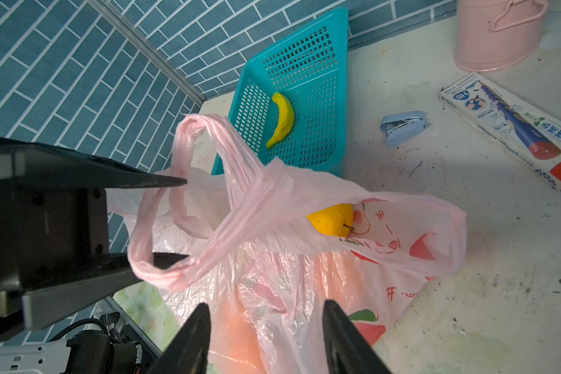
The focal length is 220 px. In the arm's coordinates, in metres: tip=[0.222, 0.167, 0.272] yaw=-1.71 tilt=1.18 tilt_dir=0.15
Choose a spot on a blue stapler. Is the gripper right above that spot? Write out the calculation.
Blue stapler: pixel (403, 127)
Going straight down, the gripper lands at: (383, 338)
Gap right in the image ≈ 0.112 m
Gap up in the image ≈ 0.256 m
Image right, in the arm's axes = (cos(yaw), sin(yaw)) = (cos(-1.71), sin(-1.71)) = (-0.139, -0.990)
Image up, in the arm's axes = (-sin(yaw), cos(yaw)) = (0.990, -0.139)
Move = gap right × image right + gap up × image up = 0.112 × (-0.139, -0.990) + 0.256 × (0.990, -0.139) = (0.238, -0.146) m
Target = tip + move = (0.222, 0.167) + (0.238, -0.146) = (0.460, 0.021) m
Length of the move = √(0.238² + (-0.146)²) = 0.279 m
Lined up (within 0.02 m)? 0.279 ≥ 0.02, so no
